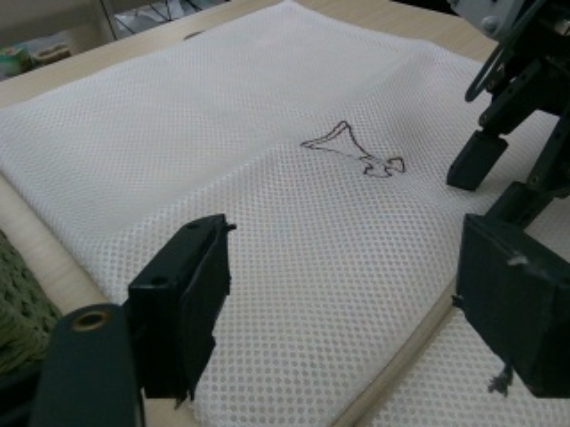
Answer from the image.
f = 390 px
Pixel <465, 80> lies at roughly 359 mm from the camera.
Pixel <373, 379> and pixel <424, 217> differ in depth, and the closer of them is pixel <373, 379>.
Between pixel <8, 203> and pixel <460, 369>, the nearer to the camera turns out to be pixel <460, 369>.
